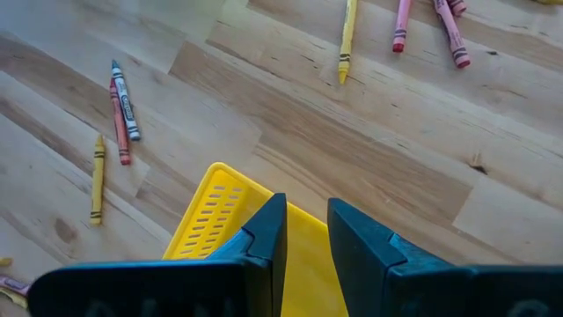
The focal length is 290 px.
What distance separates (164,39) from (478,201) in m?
0.319

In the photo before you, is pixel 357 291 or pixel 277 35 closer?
pixel 357 291

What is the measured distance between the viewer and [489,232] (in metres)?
0.210

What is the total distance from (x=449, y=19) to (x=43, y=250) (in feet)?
1.470

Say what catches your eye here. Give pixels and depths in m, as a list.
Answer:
- yellow bin [207,224]: 0.228 m

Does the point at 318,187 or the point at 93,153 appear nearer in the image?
the point at 318,187

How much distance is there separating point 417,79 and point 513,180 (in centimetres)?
10.3

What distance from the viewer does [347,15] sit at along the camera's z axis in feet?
0.794

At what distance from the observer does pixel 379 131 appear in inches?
9.18

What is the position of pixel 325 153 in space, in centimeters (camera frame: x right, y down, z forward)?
(3.2, -0.4, 24.2)

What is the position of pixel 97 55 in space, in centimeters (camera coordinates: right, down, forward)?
(-20.6, -11.2, 30.7)

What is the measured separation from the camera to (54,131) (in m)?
0.313

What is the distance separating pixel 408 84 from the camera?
0.230 m

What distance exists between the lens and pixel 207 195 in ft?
0.688

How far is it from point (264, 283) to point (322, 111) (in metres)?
0.204

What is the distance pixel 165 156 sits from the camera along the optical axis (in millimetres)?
278

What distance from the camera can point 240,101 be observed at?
264 mm
